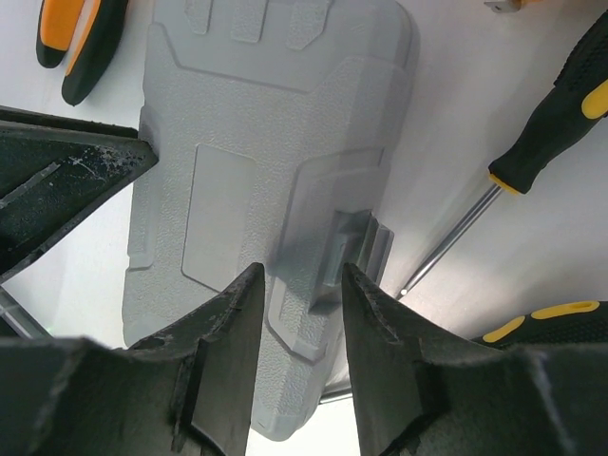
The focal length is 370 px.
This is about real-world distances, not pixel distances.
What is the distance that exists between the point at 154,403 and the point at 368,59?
119mm

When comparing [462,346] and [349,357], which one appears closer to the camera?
[462,346]

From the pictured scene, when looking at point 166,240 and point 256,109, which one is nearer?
point 256,109

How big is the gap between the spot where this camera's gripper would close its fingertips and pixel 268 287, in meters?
0.019

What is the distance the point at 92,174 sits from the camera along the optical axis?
159 millimetres

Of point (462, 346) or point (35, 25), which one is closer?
point (462, 346)

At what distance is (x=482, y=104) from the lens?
0.505ft

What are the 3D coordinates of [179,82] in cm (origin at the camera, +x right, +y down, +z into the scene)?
(-5.6, -6.3, 16.0)

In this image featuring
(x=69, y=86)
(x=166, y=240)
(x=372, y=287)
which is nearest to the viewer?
(x=372, y=287)

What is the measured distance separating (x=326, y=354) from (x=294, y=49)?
130 millimetres

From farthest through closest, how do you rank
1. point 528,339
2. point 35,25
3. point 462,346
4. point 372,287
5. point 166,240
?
point 35,25 > point 166,240 > point 528,339 > point 372,287 > point 462,346

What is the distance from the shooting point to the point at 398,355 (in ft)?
0.212

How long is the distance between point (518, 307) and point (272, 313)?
0.107 m

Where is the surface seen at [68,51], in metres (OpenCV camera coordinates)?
(-0.165, -0.122, 0.255)

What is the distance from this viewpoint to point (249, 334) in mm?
104

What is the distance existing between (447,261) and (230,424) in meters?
0.125

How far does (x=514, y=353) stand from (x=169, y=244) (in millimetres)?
168

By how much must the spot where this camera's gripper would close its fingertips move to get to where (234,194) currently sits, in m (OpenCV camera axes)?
(-0.029, -0.031, 0.008)

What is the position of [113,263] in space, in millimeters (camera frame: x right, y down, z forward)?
(-144, 27, 274)

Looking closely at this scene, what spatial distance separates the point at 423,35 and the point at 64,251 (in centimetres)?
30.1

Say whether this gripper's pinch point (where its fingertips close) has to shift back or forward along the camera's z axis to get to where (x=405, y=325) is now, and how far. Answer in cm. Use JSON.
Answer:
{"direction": "back", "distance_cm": 6.4}

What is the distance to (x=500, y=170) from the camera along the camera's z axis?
142 millimetres

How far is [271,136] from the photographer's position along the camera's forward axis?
146 mm

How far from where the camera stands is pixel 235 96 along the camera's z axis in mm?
149

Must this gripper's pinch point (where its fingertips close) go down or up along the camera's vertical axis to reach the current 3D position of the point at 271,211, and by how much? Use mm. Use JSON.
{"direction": "up", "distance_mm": 24}

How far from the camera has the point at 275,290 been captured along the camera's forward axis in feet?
0.517

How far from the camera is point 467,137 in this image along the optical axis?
158mm
